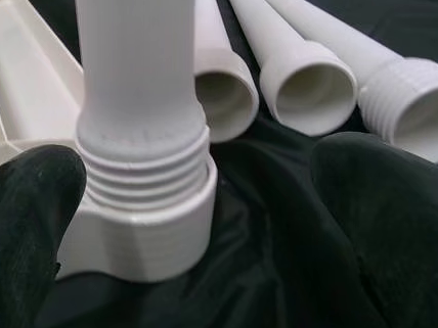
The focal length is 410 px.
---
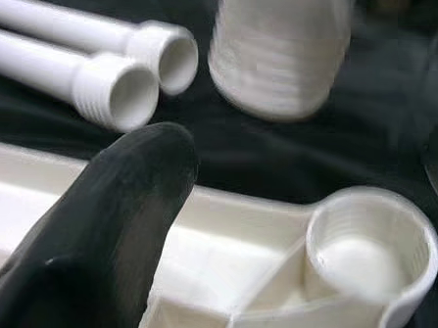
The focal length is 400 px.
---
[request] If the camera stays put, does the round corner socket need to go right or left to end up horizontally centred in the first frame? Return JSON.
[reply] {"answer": "left"}
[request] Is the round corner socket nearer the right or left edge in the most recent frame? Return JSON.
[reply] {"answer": "left"}
